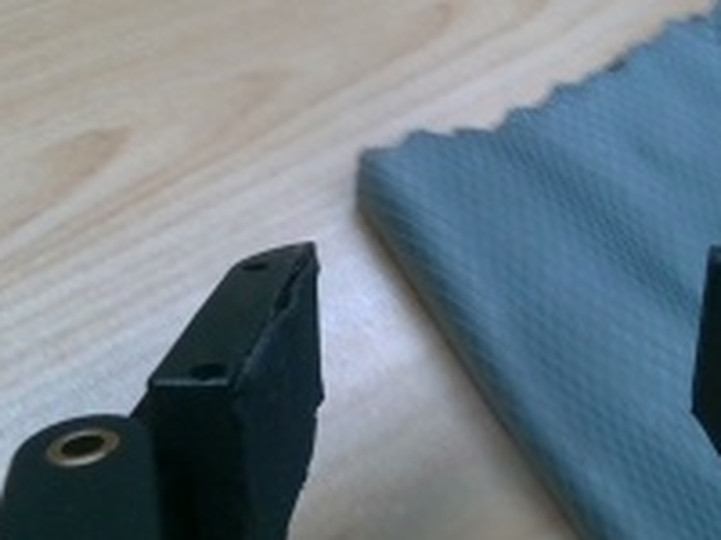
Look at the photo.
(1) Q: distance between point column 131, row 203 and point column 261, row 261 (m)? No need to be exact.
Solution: They're about 0.07 m apart.
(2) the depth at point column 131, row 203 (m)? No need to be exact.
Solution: Close to 0.16 m.
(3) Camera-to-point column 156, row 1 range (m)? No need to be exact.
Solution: Depth: 0.18 m.
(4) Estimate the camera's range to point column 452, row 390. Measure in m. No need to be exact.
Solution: About 0.14 m from the camera.
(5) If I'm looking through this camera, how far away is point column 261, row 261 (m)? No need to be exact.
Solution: Roughly 0.10 m.
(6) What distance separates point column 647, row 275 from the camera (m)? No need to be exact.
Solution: 0.16 m or so.
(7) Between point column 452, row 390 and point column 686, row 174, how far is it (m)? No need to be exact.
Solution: Close to 0.08 m.
